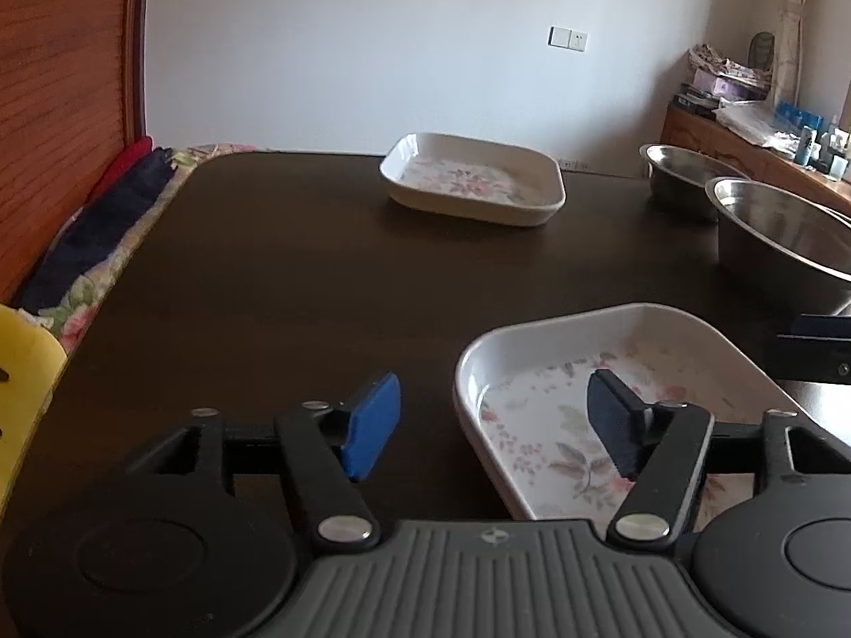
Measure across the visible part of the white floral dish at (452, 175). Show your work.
True span ≈ 15.2 cm
Edge pixels: (381, 163), (564, 194)
Apparent span = √((564 − 381)² + (194 − 163)²) = 186 px
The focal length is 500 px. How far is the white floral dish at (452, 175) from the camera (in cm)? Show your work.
Depth = focal length × true span ÷ apparent span = 500 × 15.2 ÷ 186 = 40.9 cm
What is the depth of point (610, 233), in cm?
39.2
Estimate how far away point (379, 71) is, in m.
1.982
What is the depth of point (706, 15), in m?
2.076
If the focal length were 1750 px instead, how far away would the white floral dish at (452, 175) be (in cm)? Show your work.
Depth = focal length × true span ÷ apparent span = 1750 × 15.2 ÷ 186 = 143.0 cm
